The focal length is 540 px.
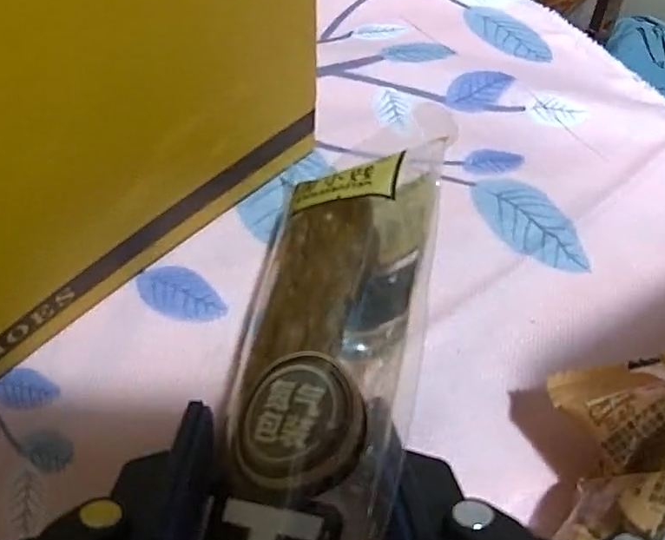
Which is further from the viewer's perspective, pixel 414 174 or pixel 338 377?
pixel 414 174

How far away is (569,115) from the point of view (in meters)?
0.189

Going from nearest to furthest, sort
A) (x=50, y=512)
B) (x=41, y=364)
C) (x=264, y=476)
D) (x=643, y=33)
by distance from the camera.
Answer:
(x=264, y=476) < (x=50, y=512) < (x=41, y=364) < (x=643, y=33)

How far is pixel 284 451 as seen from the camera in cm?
9.0

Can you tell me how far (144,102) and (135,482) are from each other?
0.078 metres

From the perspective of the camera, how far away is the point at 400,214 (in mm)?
120

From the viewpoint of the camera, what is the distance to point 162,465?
91 millimetres

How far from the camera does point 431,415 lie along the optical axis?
0.130 meters

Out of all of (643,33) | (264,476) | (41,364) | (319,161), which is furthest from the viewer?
(643,33)

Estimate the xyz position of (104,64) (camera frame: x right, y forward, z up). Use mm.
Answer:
(-44, 92, 41)

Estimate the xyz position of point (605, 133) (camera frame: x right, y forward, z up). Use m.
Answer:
(0.107, 0.185, 0.053)

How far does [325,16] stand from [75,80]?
15.8cm

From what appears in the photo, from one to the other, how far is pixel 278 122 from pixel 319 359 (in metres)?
0.078

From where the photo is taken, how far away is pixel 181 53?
105mm

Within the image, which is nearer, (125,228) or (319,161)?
(125,228)

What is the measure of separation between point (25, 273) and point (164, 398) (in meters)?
0.047

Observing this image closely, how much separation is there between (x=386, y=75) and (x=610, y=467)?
0.157 meters

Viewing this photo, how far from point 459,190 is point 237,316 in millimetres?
81

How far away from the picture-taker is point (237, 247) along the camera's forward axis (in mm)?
154

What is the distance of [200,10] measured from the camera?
0.101 metres

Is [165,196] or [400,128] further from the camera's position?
[400,128]

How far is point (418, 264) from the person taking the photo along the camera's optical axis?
11.7 centimetres

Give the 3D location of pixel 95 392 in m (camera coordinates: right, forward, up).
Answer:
(-0.062, 0.129, -0.033)
